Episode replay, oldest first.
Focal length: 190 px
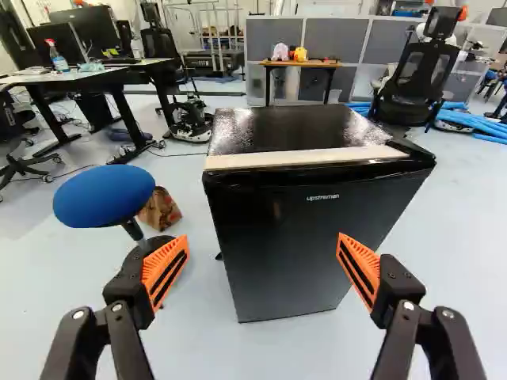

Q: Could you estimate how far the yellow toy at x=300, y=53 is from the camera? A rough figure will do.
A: Around 2288 mm.
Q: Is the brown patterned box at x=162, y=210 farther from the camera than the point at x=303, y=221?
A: Yes.
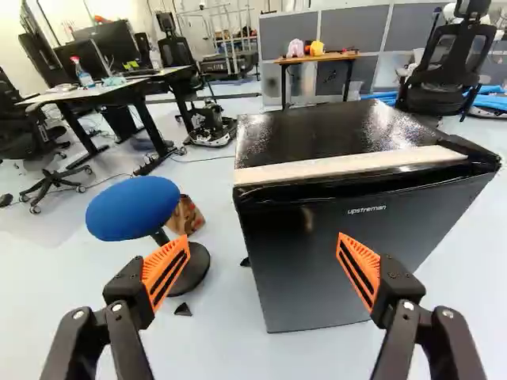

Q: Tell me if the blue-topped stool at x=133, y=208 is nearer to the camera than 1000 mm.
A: Yes.
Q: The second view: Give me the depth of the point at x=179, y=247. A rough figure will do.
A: Around 165 mm.
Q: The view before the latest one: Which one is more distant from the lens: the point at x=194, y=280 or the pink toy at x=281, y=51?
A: The pink toy at x=281, y=51.
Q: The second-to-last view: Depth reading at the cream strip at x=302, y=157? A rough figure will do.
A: Around 386 mm.
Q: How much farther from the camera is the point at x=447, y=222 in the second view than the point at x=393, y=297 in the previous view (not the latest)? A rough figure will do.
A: 277 mm.
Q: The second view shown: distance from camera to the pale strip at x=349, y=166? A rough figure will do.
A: Around 337 mm.
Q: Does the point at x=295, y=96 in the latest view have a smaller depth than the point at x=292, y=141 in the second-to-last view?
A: No.
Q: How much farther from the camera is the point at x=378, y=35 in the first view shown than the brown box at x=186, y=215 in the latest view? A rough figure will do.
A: 1133 mm.
